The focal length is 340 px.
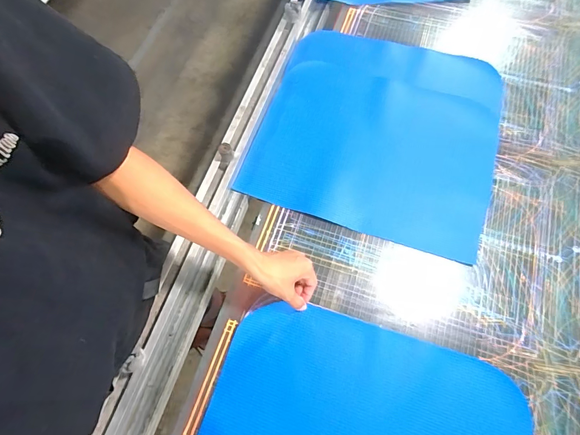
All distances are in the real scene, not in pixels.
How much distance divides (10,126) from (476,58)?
0.93 m

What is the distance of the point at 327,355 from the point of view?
56.1 cm

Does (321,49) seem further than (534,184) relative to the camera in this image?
Yes

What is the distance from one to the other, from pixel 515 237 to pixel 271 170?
481mm

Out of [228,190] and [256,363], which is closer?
[256,363]

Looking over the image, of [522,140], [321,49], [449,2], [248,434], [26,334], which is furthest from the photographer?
[449,2]

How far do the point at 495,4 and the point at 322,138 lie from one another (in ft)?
2.04

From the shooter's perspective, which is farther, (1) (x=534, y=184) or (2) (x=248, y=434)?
(1) (x=534, y=184)

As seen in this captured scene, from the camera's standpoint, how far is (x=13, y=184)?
0.866 ft

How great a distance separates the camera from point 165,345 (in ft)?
1.88

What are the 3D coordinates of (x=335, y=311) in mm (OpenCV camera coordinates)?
(79, 162, 585)

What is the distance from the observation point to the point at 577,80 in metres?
0.77

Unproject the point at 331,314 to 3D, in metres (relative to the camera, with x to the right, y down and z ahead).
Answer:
(0.070, 0.165, 0.580)

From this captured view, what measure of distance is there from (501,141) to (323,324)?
0.53 m

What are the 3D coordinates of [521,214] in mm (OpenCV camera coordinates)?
(441, -6, 641)

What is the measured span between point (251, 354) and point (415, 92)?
0.64 meters

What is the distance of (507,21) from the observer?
850 millimetres

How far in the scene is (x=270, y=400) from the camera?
550 millimetres

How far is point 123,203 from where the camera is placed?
39.8cm

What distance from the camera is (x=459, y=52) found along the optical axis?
0.83m

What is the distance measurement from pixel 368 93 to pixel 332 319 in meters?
0.50

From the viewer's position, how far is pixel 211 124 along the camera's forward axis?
1696mm

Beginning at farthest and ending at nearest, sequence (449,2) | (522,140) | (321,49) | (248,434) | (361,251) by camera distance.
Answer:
(449,2) → (321,49) → (522,140) → (361,251) → (248,434)
